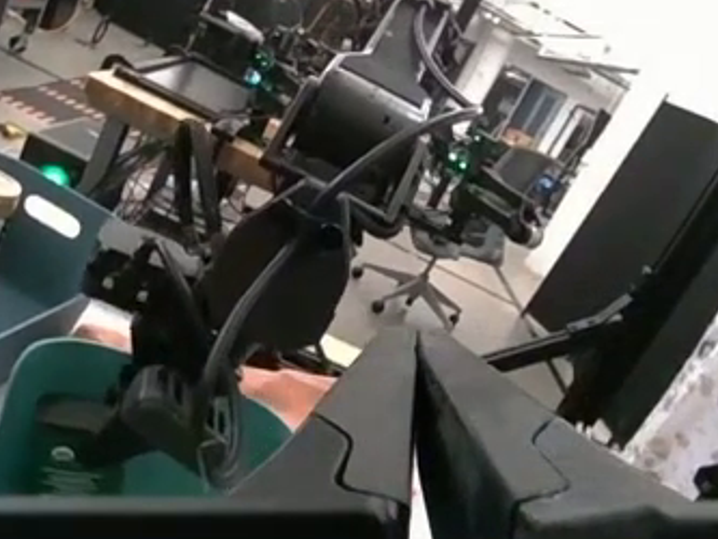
**Which one is farther, camera-wise: the point at (335, 102) or the point at (249, 393)?**
Probably the point at (249, 393).

**What is the distance between the camera and the point at (447, 205)? Round it.**
1.98 metres from the camera.

**For the log: distance between the point at (475, 294) and the point at (335, 102)? Round it.**
About 4.37 metres, straight-line.

